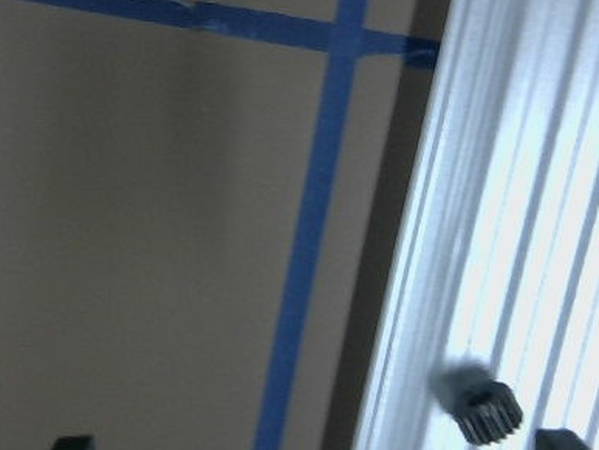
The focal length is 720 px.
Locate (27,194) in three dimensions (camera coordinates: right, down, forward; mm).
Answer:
(-95, -11, 246)

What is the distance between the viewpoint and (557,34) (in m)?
0.241

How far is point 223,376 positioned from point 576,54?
0.538 ft

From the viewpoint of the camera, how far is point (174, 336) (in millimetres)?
257

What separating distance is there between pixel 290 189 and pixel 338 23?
58mm

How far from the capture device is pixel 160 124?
0.797ft

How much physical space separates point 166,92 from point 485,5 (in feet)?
0.360

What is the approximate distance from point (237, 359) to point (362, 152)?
86 millimetres

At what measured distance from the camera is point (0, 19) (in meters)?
0.235

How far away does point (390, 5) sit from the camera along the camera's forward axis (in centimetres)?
23.7

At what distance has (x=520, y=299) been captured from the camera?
257 millimetres

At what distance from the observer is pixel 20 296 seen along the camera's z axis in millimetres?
253

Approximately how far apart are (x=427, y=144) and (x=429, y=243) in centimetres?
3.7

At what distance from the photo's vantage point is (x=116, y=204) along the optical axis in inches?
9.76

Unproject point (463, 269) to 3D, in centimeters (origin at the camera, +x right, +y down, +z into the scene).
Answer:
(5.7, 1.5, 25.4)

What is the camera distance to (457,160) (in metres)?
0.246

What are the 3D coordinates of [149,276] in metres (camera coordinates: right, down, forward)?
(-0.053, 0.018, 0.253)

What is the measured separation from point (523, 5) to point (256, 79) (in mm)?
91
